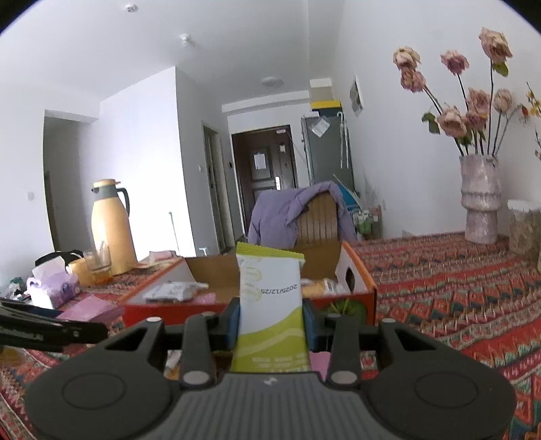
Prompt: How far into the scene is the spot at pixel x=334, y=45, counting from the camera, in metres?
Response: 2.17 m

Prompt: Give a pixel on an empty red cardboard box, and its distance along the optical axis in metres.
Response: I can't tell, because I don't see any empty red cardboard box.

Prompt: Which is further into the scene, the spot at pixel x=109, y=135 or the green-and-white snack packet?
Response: the spot at pixel x=109, y=135

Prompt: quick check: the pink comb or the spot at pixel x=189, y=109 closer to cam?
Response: I can't find the pink comb in this picture.

